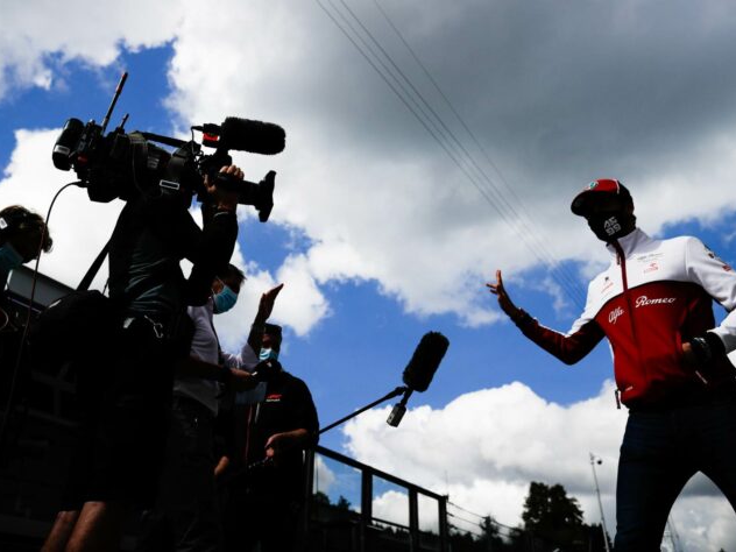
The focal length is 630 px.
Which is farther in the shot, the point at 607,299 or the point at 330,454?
the point at 330,454

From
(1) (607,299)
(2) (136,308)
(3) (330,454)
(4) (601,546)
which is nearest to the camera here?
(2) (136,308)

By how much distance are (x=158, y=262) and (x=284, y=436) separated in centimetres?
219

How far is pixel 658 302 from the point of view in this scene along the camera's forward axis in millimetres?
2641

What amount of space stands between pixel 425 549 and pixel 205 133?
7.54m

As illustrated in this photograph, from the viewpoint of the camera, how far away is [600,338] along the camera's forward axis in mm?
3141

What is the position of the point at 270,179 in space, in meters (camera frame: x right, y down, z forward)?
(-0.41, -0.40, 2.61)

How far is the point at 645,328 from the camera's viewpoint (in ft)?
8.52

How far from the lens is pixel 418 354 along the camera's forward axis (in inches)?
142

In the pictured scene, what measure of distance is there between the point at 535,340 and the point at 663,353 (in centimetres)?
84

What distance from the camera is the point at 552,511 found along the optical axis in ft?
221

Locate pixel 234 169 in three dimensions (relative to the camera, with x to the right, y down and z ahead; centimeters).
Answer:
(-54, -43, 252)

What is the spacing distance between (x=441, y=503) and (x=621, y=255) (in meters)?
7.31

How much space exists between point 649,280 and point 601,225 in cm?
42

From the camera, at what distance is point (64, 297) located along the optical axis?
199cm

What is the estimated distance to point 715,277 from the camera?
2.59 metres

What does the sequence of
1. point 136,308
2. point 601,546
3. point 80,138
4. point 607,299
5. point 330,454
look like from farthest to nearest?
point 330,454 → point 601,546 → point 607,299 → point 80,138 → point 136,308

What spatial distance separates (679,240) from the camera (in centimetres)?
278

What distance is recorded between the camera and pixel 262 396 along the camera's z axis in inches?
149

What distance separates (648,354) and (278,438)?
7.77 feet

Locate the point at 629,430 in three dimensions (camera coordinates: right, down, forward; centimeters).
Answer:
(105, 62, 252)

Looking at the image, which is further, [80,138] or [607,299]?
[607,299]

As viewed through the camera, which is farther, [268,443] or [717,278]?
[268,443]
